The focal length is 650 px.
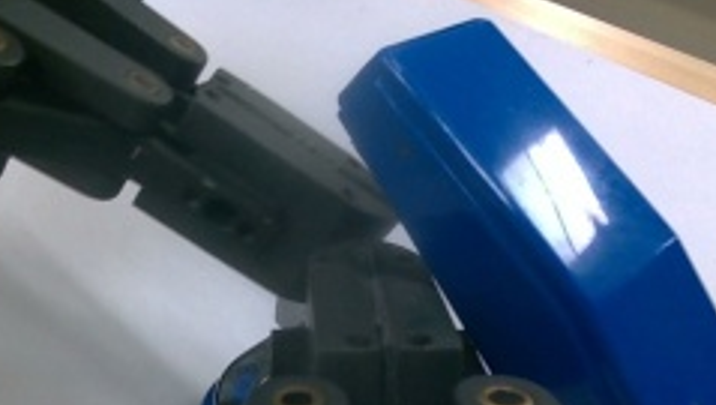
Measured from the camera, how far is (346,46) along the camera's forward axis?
0.962 ft

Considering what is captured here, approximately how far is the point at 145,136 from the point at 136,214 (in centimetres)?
10.1

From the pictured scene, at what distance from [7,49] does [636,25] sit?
1.351 meters

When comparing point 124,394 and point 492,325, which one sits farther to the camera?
point 124,394

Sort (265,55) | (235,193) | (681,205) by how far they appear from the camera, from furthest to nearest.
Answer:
(265,55), (681,205), (235,193)

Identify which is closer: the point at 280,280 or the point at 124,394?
the point at 280,280

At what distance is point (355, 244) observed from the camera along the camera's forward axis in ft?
0.348

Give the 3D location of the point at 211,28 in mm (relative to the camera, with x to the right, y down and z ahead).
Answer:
(-66, -77, 292)

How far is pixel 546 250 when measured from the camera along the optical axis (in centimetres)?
7.1

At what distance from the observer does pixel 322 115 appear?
246 mm

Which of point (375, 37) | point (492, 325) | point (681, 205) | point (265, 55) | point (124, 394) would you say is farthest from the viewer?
point (375, 37)

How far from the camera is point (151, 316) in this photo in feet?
0.521

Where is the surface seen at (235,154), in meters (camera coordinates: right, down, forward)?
(-0.019, -0.007, 0.100)

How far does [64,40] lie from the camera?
89 millimetres

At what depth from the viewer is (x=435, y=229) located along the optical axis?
80mm

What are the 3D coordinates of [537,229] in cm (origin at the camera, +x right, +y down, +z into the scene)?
(1.9, 0.3, 7.2)

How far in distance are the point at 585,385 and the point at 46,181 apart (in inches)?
6.89

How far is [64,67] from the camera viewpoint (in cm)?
8.7

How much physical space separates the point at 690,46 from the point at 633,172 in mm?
1148

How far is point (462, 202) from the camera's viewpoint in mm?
76

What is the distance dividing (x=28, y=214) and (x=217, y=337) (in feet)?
0.239

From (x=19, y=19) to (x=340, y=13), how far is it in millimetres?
248

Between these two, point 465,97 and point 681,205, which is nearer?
point 465,97
